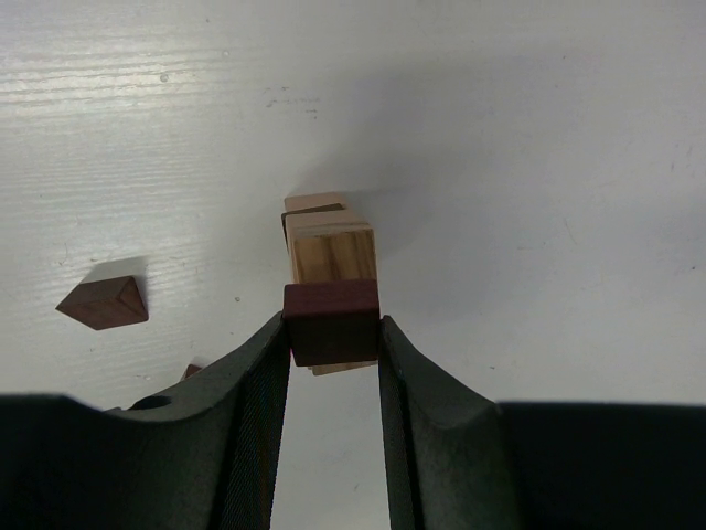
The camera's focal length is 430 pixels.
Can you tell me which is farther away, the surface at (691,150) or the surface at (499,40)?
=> The surface at (691,150)
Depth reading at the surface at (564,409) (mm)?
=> Roughly 34 mm
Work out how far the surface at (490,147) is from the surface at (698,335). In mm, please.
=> Roughly 241 mm
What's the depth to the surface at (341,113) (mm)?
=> Roughly 224 mm
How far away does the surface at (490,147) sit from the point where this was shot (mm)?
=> Roughly 246 mm
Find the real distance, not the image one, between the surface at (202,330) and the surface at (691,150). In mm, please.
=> Roughly 323 mm
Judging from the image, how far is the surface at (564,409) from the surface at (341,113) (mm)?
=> Roughly 212 mm
